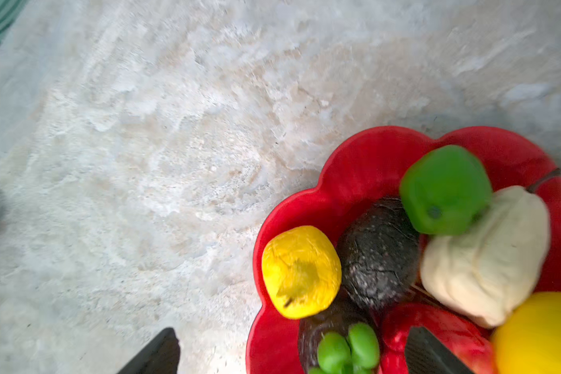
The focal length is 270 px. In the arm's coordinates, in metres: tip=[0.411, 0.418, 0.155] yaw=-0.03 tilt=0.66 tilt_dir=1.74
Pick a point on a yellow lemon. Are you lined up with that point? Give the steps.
Yellow lemon: pixel (300, 260)
Going straight down, the gripper lands at: (305, 301)
Error right in the image ≈ -0.004 m
Error up in the image ≈ 0.022 m
Image right, in the arm's axes = (cos(yaw), sin(yaw)) = (cos(-0.03), sin(-0.03)) = (1.000, -0.030)
Image up, in the arm's axes = (-sin(yaw), cos(yaw)) = (0.030, 1.000)
Move = error right * image right + error up * image up = -0.004 * (1.000, -0.030) + 0.022 * (0.030, 1.000) = (-0.003, 0.022) m
Target = tip + move = (0.411, 0.418) + (-0.003, 0.022) = (0.408, 0.440) m
Length of the move = sqrt((-0.003)^2 + 0.022^2) = 0.022 m
Lined up (within 0.02 m)? 0.022 >= 0.02, so no
